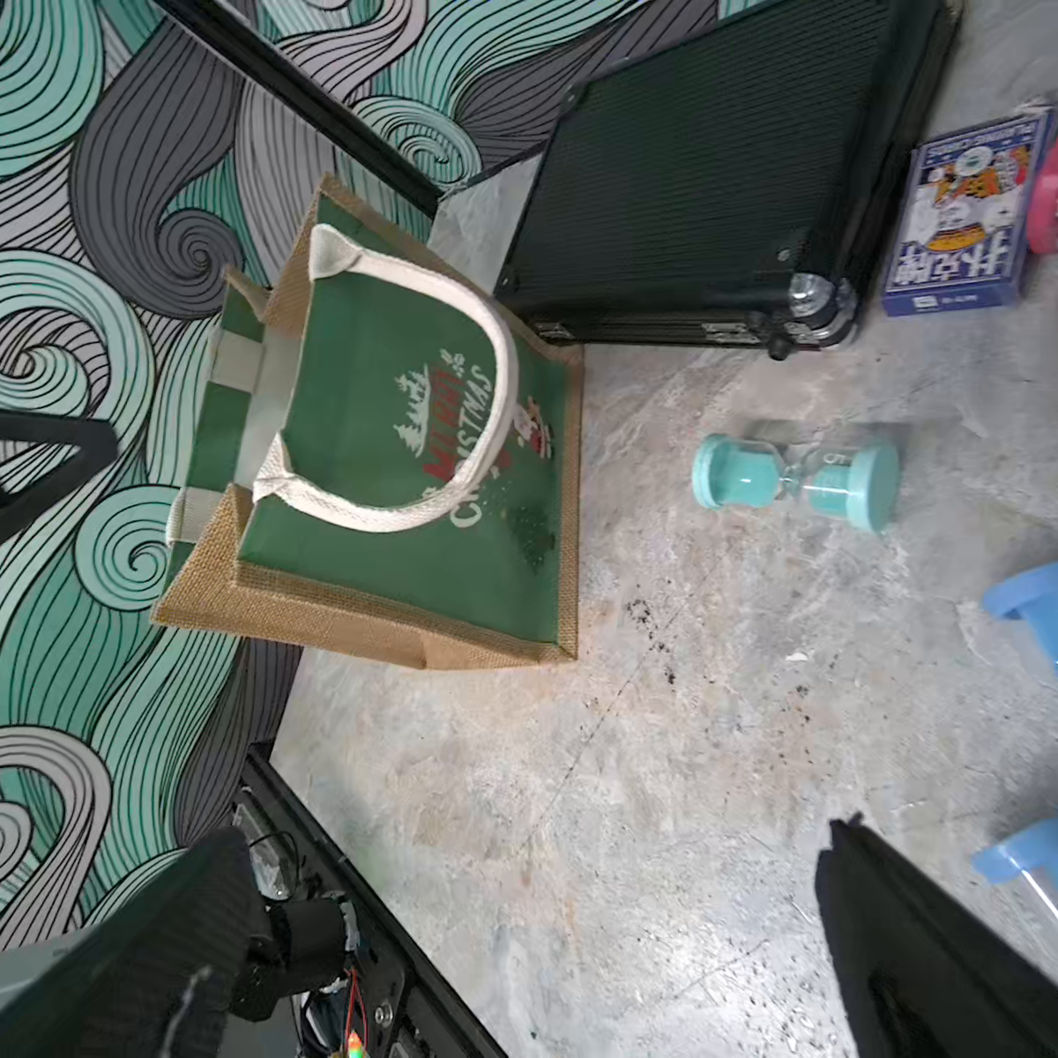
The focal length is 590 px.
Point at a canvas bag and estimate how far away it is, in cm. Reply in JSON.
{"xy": [430, 465], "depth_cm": 37.0}
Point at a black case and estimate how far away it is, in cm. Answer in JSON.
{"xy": [725, 163], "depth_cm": 37.8}
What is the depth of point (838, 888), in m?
0.092
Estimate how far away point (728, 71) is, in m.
0.398
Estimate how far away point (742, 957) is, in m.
0.309
